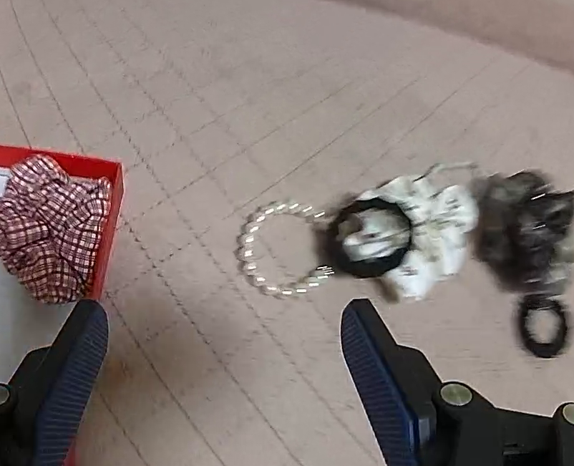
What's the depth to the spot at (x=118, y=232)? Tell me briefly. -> The distance between the lens and the spot at (x=118, y=232) is 26.3 centimetres.
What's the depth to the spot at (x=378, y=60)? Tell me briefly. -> The distance between the lens and the spot at (x=378, y=60) is 40.7 centimetres.
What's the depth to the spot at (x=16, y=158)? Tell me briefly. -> The distance between the lens and the spot at (x=16, y=158) is 24.6 centimetres.
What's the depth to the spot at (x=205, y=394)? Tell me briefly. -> The distance between the lens and the spot at (x=205, y=394) is 22.8 centimetres.
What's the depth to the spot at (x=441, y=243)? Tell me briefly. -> The distance between the lens and the spot at (x=441, y=243) is 27.7 centimetres.
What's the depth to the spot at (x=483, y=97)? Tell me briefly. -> The distance between the lens and the spot at (x=483, y=97) is 41.7 centimetres.
